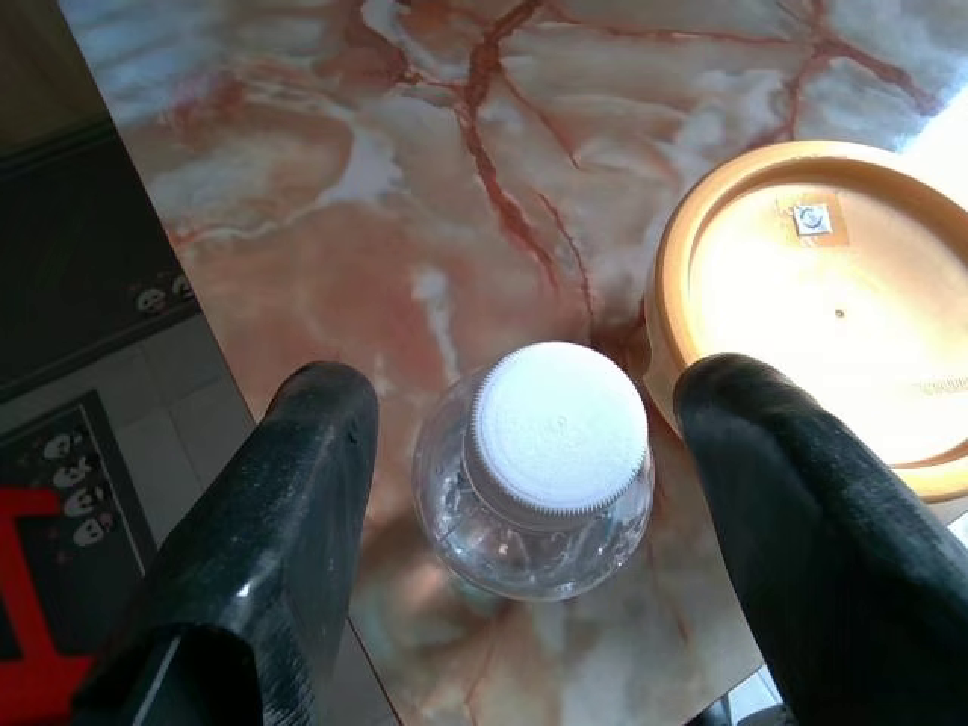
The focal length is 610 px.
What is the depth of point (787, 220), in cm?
21.4
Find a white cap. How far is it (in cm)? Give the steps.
Position in the image: (555, 445)
Opposite edges: (557, 342), (557, 524)
Apparent size = 524 - 342 = 182 px
Real size: about 3.0 cm
Distance = focal length * real size / apparent size = 610 * 3.0 / 182 = 10.1 cm
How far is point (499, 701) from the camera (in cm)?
20.0
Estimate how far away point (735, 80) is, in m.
0.309
